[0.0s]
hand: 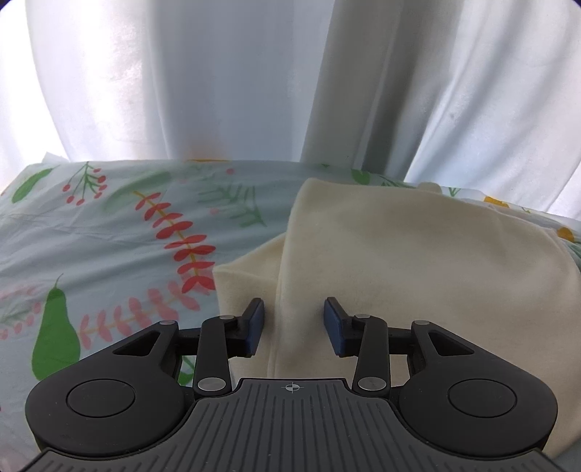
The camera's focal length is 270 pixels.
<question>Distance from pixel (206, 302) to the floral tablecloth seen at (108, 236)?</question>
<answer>approximately 121 mm</answer>
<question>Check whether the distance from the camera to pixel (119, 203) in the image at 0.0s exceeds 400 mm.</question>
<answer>nope</answer>
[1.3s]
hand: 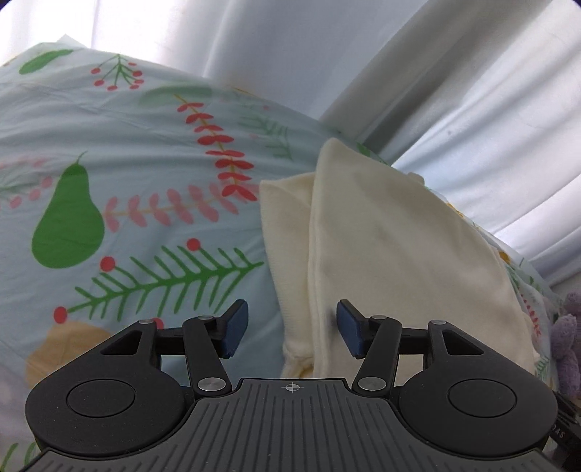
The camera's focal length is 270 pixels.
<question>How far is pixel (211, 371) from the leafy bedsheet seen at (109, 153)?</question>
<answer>approximately 200 mm</answer>
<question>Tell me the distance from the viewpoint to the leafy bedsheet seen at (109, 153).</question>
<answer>approximately 178 mm</answer>
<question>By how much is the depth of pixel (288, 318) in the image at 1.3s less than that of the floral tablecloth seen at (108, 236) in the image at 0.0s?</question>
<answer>40 mm</answer>
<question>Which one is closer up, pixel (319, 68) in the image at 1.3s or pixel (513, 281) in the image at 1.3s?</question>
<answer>pixel (319, 68) in the image at 1.3s</answer>
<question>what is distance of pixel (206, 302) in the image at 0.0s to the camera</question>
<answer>approximately 184 mm</answer>
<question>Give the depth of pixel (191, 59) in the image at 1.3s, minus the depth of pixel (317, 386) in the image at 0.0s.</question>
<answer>224 mm</answer>
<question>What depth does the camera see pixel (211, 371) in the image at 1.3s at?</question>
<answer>approximately 66 mm</answer>
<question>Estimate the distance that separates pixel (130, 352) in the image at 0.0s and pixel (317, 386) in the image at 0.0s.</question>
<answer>approximately 61 mm</answer>
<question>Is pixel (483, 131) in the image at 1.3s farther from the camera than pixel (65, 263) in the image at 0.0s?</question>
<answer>yep</answer>
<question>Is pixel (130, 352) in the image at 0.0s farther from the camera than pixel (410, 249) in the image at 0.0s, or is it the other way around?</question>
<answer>pixel (410, 249) in the image at 0.0s</answer>
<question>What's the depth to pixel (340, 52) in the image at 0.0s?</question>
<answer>approximately 204 mm</answer>
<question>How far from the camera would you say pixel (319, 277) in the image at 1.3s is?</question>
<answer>approximately 174 mm</answer>
